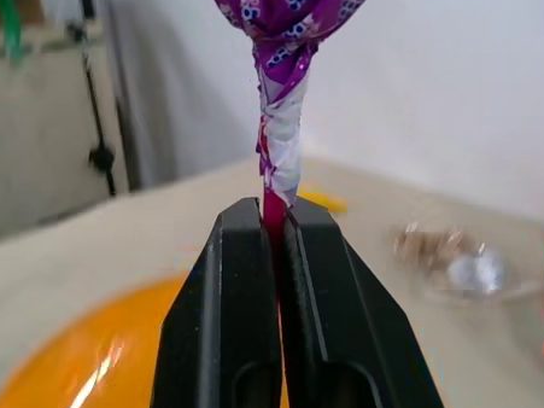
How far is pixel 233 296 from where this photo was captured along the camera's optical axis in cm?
6.5

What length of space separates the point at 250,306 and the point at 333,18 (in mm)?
47

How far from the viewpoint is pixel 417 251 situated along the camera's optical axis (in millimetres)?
541

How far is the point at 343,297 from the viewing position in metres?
0.07

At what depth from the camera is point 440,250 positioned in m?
0.53

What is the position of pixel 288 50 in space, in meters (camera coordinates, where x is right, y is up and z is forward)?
(0.003, 0.025, 0.077)

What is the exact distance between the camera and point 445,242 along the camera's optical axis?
1.765ft

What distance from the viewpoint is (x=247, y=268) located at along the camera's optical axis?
7.0 cm

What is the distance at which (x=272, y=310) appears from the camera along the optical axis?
0.07m

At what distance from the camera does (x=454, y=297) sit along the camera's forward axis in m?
0.50

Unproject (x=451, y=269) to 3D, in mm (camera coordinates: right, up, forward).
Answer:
(185, -67, 505)

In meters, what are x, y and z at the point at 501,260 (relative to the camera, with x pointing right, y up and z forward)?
(0.235, -0.057, 0.503)

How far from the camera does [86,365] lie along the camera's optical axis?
0.21 meters
